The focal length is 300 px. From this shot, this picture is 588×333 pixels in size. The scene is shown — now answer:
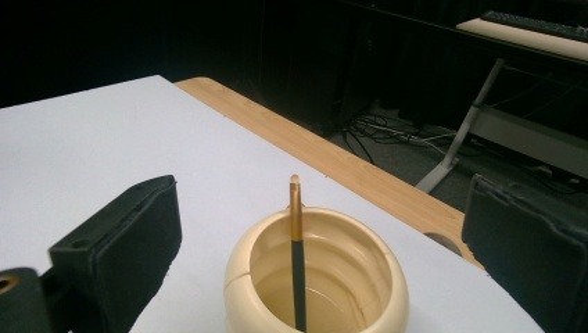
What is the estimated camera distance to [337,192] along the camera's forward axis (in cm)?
36.9

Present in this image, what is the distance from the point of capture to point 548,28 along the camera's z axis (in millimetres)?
1035

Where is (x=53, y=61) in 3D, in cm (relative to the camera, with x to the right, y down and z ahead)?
(-72.8, -31.7, 90.7)

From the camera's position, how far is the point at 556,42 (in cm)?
94.7

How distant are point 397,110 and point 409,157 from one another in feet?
1.586

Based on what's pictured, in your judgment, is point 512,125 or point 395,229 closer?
point 395,229

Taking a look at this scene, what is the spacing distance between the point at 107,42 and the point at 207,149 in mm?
881

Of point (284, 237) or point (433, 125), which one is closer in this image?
point (284, 237)

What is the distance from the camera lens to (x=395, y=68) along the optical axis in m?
1.918

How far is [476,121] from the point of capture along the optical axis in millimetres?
1478

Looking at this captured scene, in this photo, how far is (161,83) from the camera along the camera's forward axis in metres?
0.537

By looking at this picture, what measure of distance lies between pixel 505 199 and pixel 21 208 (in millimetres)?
384

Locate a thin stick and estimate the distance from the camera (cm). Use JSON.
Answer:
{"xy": [297, 264], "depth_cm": 17.9}

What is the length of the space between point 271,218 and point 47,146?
1.125 feet

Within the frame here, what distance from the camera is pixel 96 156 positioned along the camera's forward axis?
36.4 cm

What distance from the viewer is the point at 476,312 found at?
263 mm

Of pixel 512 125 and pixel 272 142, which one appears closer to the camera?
pixel 272 142

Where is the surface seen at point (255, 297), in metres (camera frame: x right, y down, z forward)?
(-0.018, 0.064, 0.146)
